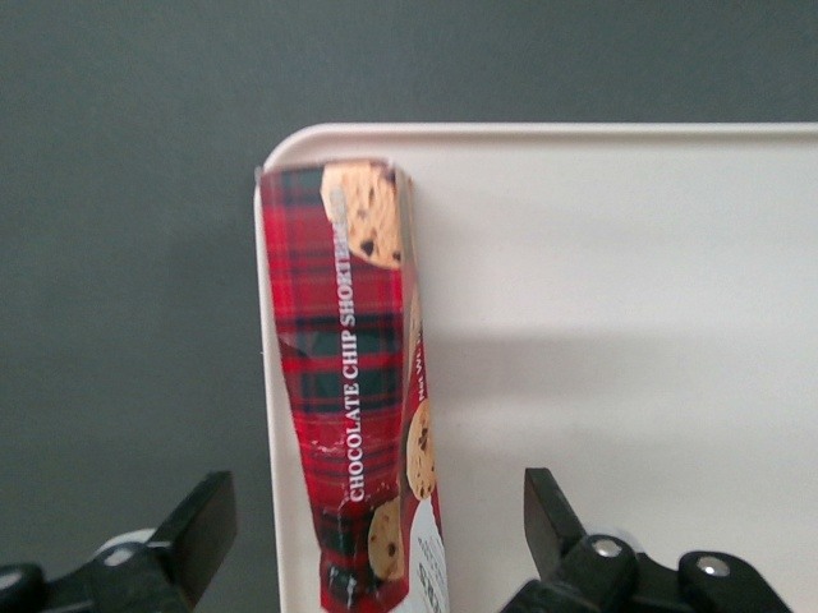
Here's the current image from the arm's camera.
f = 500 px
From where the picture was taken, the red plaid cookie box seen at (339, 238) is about 13 centimeters away.
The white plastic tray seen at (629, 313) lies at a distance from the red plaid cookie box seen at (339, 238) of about 16 centimeters.
